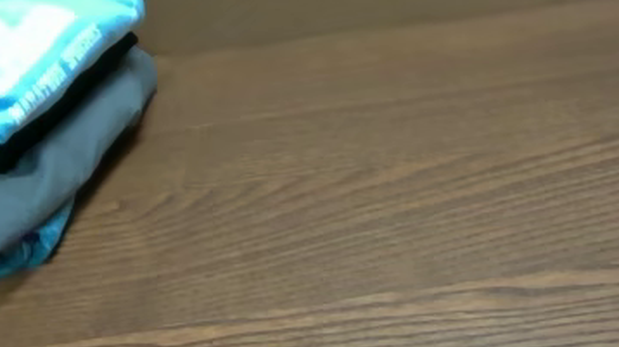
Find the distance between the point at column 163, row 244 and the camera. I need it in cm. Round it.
The depth is 35cm.

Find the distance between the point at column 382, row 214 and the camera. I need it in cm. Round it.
The depth is 37cm.

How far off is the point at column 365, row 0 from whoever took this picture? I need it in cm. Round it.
That's 60cm.

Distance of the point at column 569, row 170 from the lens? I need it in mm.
About 394mm.

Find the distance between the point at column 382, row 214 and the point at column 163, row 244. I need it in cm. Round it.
approx 14cm

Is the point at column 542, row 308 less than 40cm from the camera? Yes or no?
Yes

